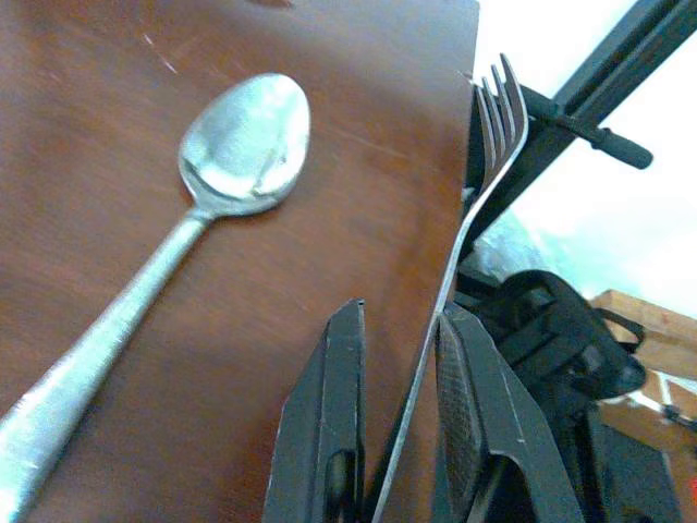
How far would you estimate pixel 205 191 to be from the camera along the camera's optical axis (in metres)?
0.134

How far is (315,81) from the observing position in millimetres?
200

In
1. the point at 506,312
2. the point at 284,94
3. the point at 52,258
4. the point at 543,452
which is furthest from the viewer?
the point at 506,312

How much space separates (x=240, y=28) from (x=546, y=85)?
60.6cm

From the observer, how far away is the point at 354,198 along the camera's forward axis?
161mm

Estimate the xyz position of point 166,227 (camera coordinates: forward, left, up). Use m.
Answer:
(0.123, 0.051, 0.008)

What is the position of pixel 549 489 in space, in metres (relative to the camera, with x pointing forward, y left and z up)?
(0.060, -0.028, -0.033)

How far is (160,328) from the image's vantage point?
10.7 cm

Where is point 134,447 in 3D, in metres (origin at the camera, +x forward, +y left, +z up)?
(0.089, 0.044, -0.039)

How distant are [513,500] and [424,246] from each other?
0.105 metres

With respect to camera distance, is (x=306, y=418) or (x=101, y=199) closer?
(x=306, y=418)

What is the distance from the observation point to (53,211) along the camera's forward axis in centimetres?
11.5

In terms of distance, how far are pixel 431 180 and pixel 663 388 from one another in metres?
1.037

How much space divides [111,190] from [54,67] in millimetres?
57

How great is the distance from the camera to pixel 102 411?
9.1cm

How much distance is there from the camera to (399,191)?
0.175 meters

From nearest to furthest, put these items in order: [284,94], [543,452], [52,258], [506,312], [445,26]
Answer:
[543,452], [52,258], [284,94], [445,26], [506,312]

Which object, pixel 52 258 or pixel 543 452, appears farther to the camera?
pixel 52 258

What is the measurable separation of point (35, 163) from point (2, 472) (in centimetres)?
8.1

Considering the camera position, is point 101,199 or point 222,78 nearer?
point 101,199

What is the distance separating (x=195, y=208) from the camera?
129mm

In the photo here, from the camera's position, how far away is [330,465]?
6.4 cm

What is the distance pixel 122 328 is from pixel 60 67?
0.102m
